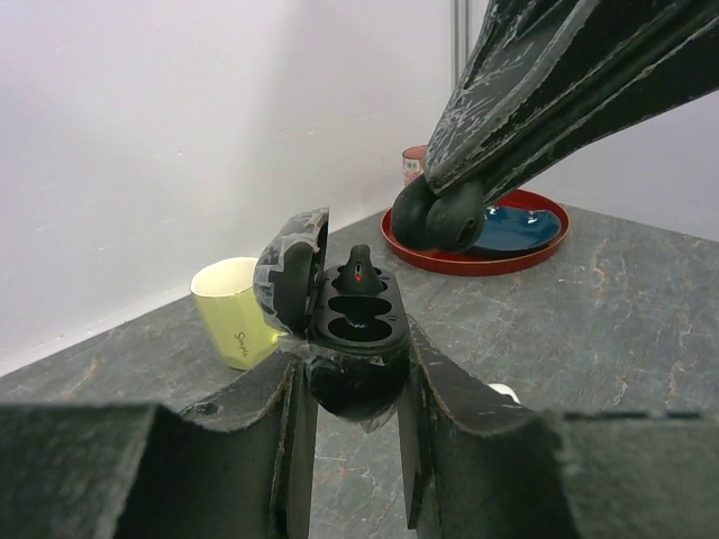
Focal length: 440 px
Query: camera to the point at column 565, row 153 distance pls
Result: Roughly 9.6 centimeters.
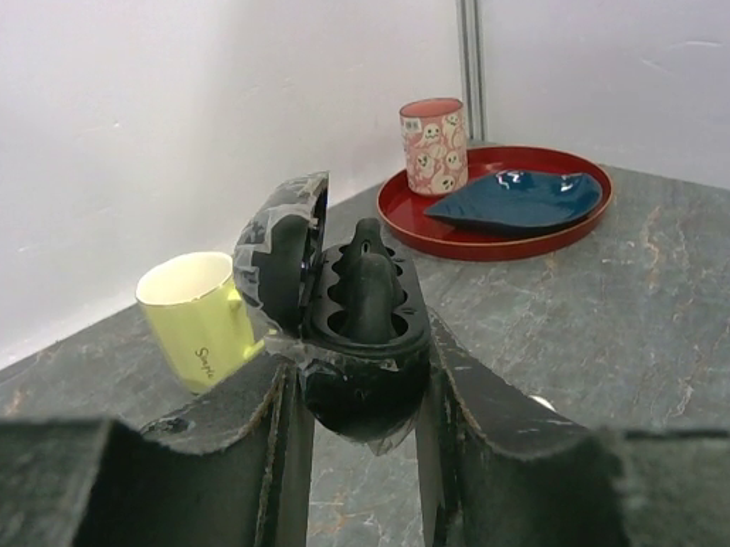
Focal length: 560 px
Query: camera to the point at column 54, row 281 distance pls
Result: Roughly 63.3 centimeters.
